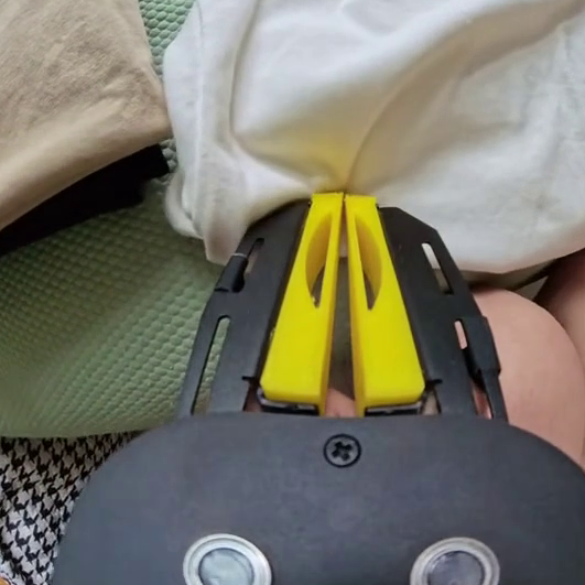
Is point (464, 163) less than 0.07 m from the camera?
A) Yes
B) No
B

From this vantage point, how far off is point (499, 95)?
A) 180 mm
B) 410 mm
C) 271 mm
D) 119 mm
D

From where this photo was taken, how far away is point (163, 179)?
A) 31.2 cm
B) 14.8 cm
B

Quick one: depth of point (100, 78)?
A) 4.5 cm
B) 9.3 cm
B

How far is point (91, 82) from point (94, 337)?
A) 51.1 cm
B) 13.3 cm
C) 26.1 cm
B

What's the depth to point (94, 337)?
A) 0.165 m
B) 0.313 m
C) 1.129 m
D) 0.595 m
A

